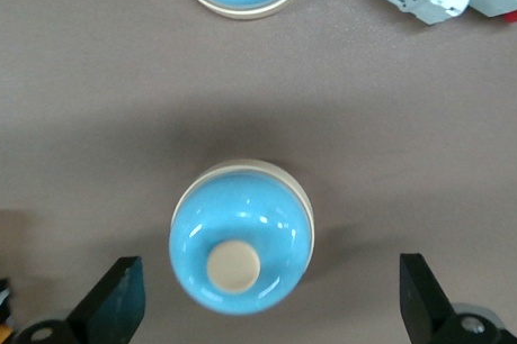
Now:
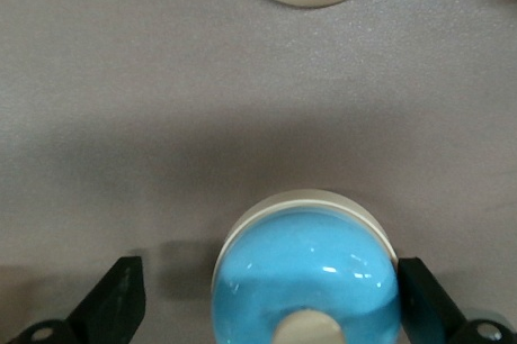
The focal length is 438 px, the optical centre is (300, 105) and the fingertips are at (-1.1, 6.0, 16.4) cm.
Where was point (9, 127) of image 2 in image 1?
[9, 103]
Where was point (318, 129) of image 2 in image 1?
[249, 114]
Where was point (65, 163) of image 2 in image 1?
[53, 133]
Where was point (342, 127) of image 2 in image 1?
[267, 113]
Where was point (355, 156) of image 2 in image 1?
[279, 135]
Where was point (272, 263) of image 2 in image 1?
[213, 209]
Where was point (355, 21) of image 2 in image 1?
[278, 32]
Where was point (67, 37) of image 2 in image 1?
[55, 35]
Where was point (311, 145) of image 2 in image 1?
[245, 125]
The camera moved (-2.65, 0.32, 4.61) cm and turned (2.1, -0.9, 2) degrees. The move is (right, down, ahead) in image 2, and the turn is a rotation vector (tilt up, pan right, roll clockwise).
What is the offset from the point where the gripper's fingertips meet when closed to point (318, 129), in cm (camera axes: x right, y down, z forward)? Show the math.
Same point in image 1: (249, 114)
Lens distortion: small
Corrected for the turn = (249, 114) rotated by (-2.1, 0.9, -2) degrees = (257, 132)
Parallax in x = 257 - 318 = -61 px
Pixels from centre = 257 - 300 = -43 px
Depth = (focal length * move right - pixels from centre * move ahead) / parallax = (438 * (-2.65) - (-43) * 4.61) / (-61) = (-1160.7 - (-198.23)) / (-61) = -962.47 / (-61) = 15.8 cm
Right of the camera = (x - centre x) * depth / focal length = (318 - 300) * 15.8 / 438 = 0.6 cm
Down from the camera = (y - centre y) * depth / focal length = (129 - 105) * 15.8 / 438 = 0.9 cm
Offset = (right, down, depth) - fingertips = (0.6, 0.9, 15.8) - (-1.1, 6.0, 16.4) = (1.7, -5.1, -0.6) cm
If I closed now, would that point be between the fingertips? no
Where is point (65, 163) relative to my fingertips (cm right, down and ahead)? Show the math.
Same point in image 1: (53, 133)
Lens distortion: small
Corrected for the turn = (53, 133) rotated by (-2.1, 0.9, -2) degrees = (63, 157)
Parallax in y = 157 - 163 = -6 px, too small to triangulate
Depth by eye ≈ 15.1 cm
Right of the camera = (x - centre x) * depth / focal length = (65 - 300) * 15.1 / 438 = -8.1 cm
Down from the camera = (y - centre y) * depth / focal length = (163 - 105) * 15.1 / 438 = 2.0 cm
Offset = (right, down, depth) - fingertips = (-8.1, 2.0, 15.1) - (-1.1, 6.0, 16.4) = (-7.0, -4.0, -1.3) cm
If I closed now, would that point be between the fingertips? no
